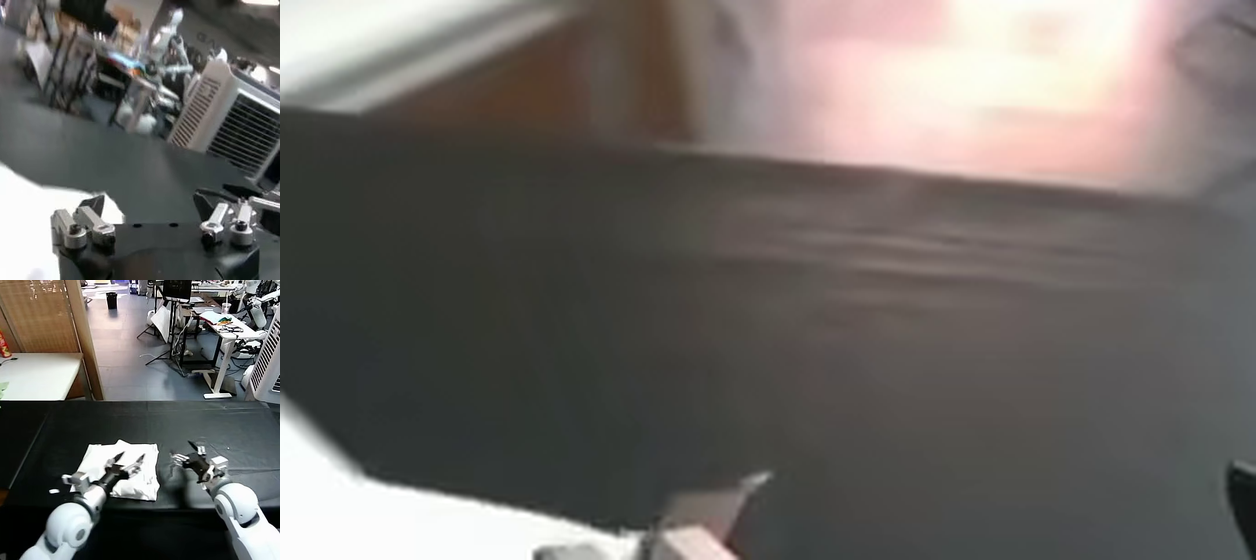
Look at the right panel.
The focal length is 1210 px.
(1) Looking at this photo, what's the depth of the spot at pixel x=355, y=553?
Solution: approx. 39.5 cm
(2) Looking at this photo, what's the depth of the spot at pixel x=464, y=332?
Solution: approx. 51.7 cm
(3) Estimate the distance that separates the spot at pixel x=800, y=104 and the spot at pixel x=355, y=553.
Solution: approx. 282.7 cm
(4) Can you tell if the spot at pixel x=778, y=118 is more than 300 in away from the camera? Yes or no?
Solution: no
